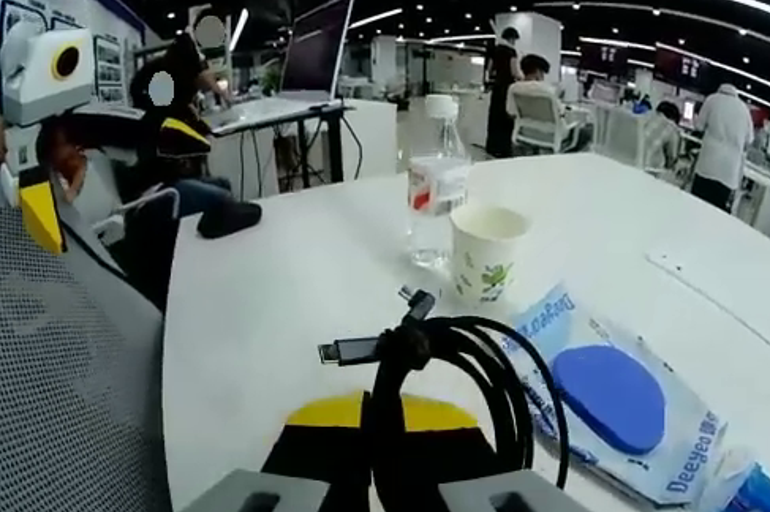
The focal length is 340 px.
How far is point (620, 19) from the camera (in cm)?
353.8
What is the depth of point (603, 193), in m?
0.59
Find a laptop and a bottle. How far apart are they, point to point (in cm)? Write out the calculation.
Laptop: at (315, 51), depth ≈ 67.0 cm
Bottle: at (437, 160), depth ≈ 30.6 cm
Gap in the image plane ≈ 43.1 cm
Depth gap = 67.0 - 30.6 = 36.4 cm
Straight-line distance = sqrt(gap in the image plane^2 + depth gap^2) = sqrt(43.1^2 + 36.4^2) = 56.4 cm
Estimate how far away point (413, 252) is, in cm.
37.2
